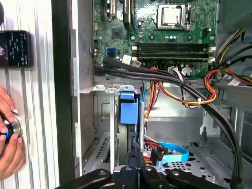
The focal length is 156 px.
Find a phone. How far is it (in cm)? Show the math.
Position in the image: (13, 49)
Edge pixels: (15, 30), (15, 67)
Apparent size = 67 - 30 = 37 px
True size ≈ 7.9 cm
Depth = focal length * true size / apparent size = 156 * 7.9 / 37 = 33.3 cm
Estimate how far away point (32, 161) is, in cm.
38.1
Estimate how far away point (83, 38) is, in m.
0.27
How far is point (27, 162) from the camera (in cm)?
38.1
